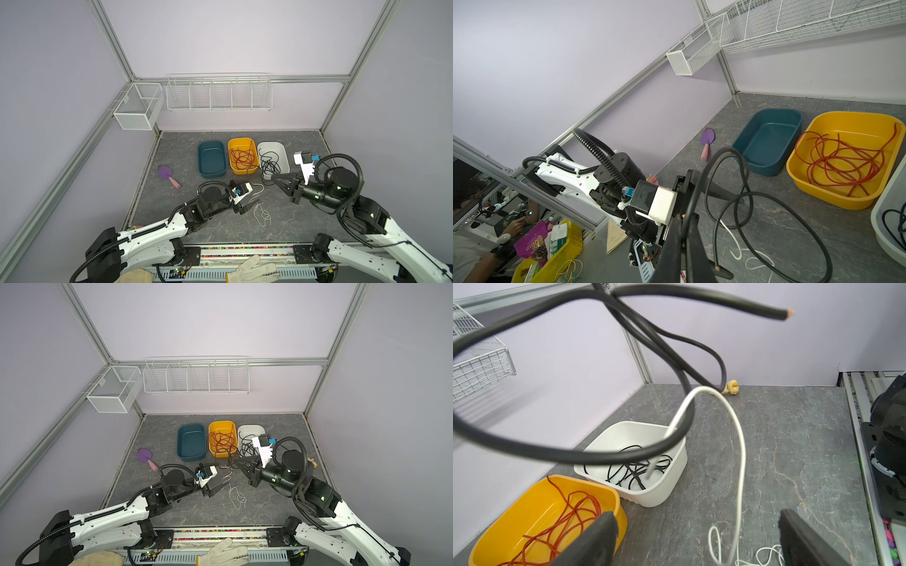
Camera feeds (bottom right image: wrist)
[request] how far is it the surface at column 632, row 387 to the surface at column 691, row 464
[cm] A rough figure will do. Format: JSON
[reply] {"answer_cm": 52}
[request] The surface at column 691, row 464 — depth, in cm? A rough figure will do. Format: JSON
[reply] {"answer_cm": 44}
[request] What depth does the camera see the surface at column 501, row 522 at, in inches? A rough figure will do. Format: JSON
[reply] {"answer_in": 16}
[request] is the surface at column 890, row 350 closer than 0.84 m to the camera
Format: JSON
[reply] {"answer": true}
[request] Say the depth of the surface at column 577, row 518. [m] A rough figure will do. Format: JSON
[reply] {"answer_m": 0.42}
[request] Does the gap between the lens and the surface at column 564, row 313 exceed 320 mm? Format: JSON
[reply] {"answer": true}
